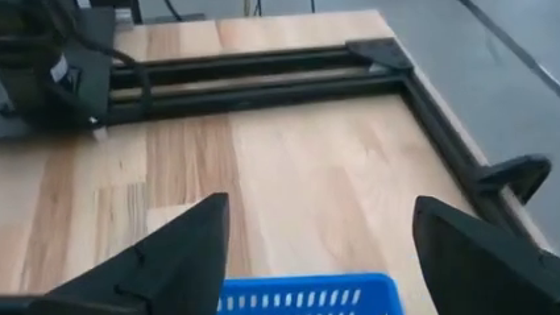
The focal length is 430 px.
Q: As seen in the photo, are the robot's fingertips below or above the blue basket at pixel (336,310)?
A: Above
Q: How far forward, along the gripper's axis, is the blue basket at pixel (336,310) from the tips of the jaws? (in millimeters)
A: 114
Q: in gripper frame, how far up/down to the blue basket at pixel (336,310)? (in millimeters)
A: down: 136
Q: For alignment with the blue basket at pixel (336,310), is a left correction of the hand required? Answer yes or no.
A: No
